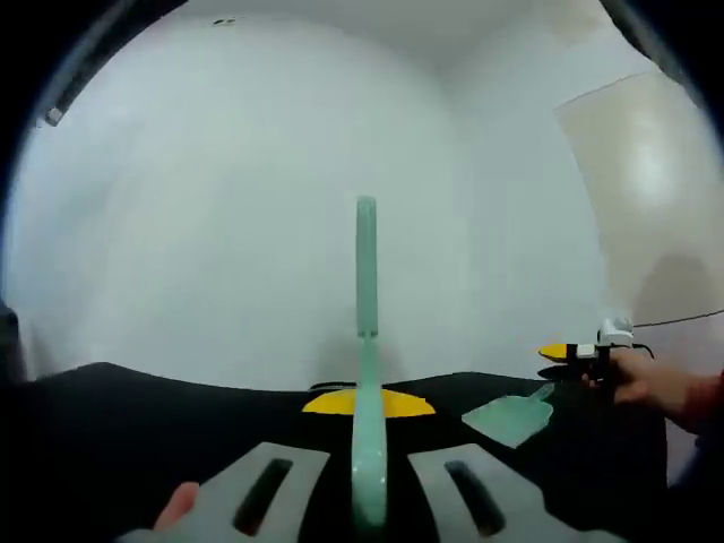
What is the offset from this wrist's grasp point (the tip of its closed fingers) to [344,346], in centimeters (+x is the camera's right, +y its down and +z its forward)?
(-6.5, 12.9, 48.4)

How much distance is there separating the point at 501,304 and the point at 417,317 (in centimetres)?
30.5

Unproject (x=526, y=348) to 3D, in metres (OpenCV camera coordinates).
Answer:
(0.493, 0.223, 0.613)

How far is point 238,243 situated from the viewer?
51.0cm

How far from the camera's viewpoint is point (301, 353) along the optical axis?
555mm

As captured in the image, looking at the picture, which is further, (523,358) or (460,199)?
(460,199)

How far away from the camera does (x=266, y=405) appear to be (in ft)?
1.30

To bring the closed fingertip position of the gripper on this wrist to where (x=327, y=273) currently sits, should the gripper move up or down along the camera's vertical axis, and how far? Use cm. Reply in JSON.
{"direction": "up", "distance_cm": 6.4}

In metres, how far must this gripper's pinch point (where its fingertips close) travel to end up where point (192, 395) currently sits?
0.46

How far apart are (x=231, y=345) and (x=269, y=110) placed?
27.41 inches

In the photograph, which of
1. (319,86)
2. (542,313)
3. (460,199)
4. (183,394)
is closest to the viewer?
(183,394)

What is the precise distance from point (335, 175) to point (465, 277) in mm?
586

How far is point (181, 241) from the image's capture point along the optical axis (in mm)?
438

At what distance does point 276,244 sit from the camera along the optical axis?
0.56 meters

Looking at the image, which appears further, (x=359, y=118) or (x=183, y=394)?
(x=359, y=118)

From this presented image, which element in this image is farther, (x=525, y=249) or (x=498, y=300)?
(x=498, y=300)

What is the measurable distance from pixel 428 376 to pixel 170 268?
0.81 metres

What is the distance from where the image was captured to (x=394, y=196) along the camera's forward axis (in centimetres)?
73.8

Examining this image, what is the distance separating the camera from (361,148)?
2.310 ft

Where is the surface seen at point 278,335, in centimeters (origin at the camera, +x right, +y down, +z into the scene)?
(-22.0, 13.7, 53.5)

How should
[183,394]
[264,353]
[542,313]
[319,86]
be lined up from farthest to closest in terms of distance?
[319,86]
[542,313]
[264,353]
[183,394]

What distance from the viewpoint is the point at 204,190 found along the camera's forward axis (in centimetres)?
47.1

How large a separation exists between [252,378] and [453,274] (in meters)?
0.71

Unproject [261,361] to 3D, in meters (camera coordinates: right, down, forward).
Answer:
(-0.260, 0.199, 0.506)

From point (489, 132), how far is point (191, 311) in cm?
120.7

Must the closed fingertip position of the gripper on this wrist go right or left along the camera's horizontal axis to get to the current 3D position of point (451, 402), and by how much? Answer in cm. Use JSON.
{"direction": "right", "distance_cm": 18.9}

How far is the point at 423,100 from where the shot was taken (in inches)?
35.57
